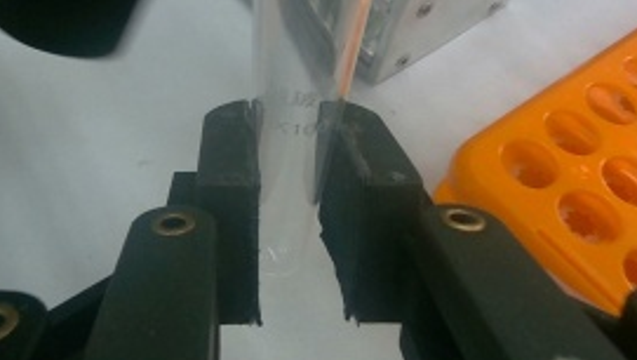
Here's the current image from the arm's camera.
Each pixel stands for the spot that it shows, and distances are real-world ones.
**I'd like to know the distance between the spot at pixel [130, 55] and the spot at pixel [233, 269]. No need to be exact. Tell me briefly.**
Roughly 186 millimetres.

**I'd like to know the distance between the spot at pixel [29, 151] and the spot at pixel [198, 52]. No need to be exact. Tell me briefly.**
Roughly 90 millimetres.

**I'd like to know the distance between the spot at pixel [560, 191] and the spot at pixel [384, 354]. No need to be exact. Tell me briefly.**
Roughly 77 millimetres.

**How much extra distance from the camera does the spot at pixel [29, 151] have compared with the spot at pixel [421, 302]? No need to be exact. Tell me briefly.**
About 121 millimetres further away.

**From this vantage point, how far off is the spot at pixel [198, 52]? No need to be exact. Tell me briefly.**
Approximately 240 millimetres.

